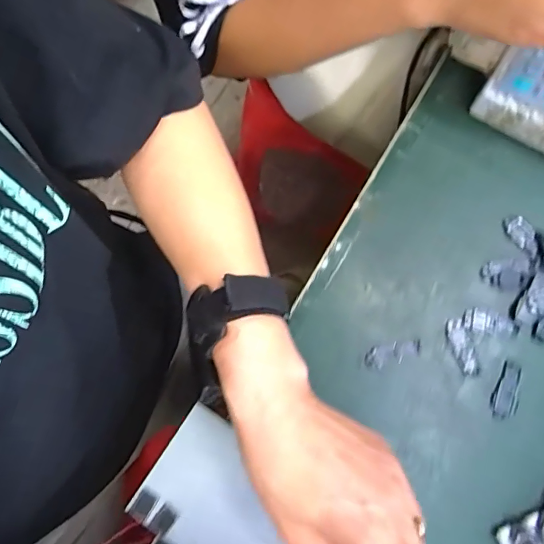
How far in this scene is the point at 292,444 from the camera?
0.228 meters

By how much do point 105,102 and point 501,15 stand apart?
0.819ft

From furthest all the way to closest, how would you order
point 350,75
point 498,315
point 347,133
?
point 347,133 > point 350,75 > point 498,315

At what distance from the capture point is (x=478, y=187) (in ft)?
1.126

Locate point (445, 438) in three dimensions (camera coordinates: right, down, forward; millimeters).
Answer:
(120, 116, 305)

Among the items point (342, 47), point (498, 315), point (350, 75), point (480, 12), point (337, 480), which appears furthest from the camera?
point (350, 75)

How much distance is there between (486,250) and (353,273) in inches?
4.01

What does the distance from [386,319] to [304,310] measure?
60 millimetres

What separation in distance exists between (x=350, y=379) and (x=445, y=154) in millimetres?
194

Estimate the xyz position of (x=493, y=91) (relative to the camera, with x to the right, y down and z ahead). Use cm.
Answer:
(16.6, -13.6, 33.0)

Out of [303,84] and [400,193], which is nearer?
[400,193]

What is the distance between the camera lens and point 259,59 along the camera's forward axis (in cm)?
41.7

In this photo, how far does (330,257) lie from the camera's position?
33.7 cm

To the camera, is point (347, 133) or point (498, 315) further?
point (347, 133)

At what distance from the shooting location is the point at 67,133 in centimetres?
21.3

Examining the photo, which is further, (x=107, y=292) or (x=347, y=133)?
(x=347, y=133)

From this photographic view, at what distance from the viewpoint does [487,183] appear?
1.128 feet

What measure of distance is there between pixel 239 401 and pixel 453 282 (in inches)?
7.39

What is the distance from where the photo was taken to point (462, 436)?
0.305m

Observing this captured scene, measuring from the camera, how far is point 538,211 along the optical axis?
1.099 ft

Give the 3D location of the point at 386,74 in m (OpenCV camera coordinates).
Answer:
(0.136, -0.235, 0.523)

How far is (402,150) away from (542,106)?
0.337ft

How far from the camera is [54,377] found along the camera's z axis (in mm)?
253
